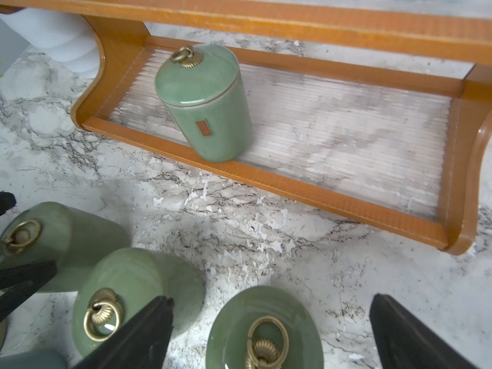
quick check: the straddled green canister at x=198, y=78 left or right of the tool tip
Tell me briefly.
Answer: Hmm, left.
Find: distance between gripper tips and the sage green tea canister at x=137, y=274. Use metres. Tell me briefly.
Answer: Roughly 0.119 meters.
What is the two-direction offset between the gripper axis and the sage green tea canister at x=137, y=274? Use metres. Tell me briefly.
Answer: Shift 0.101 meters left and 0.036 meters down.
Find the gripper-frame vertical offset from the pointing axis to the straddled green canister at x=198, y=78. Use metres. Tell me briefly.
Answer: Move the gripper 0.085 meters up.
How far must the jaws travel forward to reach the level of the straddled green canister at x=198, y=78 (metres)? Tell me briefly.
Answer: 0.138 meters ahead.
